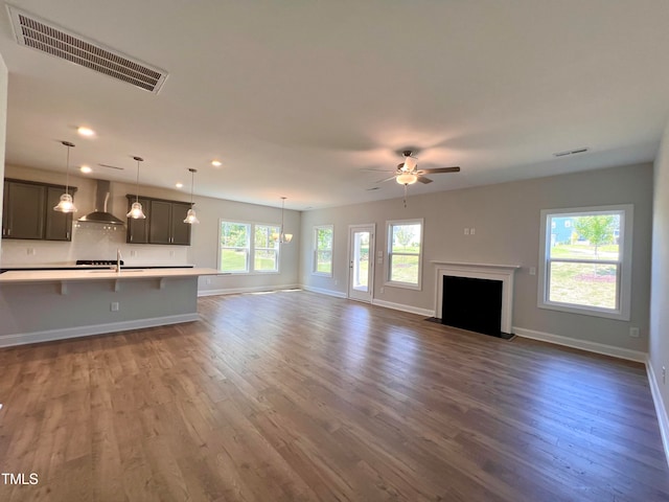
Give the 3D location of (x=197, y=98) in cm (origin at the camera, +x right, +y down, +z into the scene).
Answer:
(-121, -134, 249)

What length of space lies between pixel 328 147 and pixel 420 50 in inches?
72.3

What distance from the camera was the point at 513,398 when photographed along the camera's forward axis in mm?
2678

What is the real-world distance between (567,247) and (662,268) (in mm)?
1873

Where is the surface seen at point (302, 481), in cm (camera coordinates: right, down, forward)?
(-19, 135, 165)

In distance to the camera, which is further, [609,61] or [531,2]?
[609,61]

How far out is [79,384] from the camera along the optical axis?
268 cm

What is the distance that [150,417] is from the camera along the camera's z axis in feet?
7.23

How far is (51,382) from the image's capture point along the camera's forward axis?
2693 mm

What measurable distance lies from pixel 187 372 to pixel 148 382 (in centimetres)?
34

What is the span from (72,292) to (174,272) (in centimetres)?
126

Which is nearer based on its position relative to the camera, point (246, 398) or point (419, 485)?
point (419, 485)

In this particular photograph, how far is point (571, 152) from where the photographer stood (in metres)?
3.49

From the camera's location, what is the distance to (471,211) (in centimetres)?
546

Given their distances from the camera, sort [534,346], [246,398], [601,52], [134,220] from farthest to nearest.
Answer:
[134,220]
[534,346]
[246,398]
[601,52]

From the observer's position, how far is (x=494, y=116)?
8.63 ft

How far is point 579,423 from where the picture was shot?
2.33 meters

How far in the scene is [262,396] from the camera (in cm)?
256

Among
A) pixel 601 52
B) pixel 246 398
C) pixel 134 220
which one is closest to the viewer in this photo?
pixel 601 52

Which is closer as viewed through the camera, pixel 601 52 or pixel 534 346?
pixel 601 52

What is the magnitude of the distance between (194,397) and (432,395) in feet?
7.12

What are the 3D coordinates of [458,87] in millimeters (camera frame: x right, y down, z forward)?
(956, -1262, 2184)

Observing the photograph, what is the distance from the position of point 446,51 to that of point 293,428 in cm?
282
